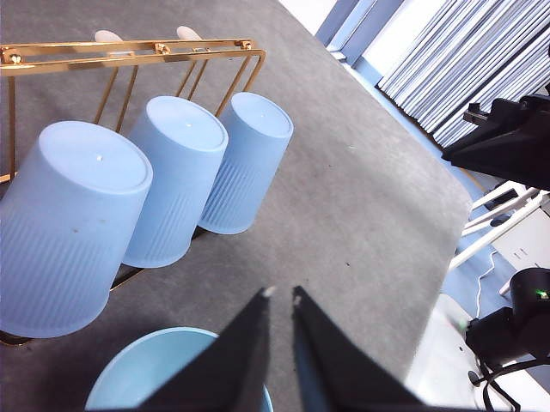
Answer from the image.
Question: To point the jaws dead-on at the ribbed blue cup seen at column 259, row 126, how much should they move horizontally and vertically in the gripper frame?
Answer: 0.018 meters to the left; 0.023 meters up

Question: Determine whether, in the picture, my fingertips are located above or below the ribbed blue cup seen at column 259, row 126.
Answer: below

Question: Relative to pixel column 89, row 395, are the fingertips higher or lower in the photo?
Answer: higher

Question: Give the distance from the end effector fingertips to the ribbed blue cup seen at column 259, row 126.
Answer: ~0.201 meters

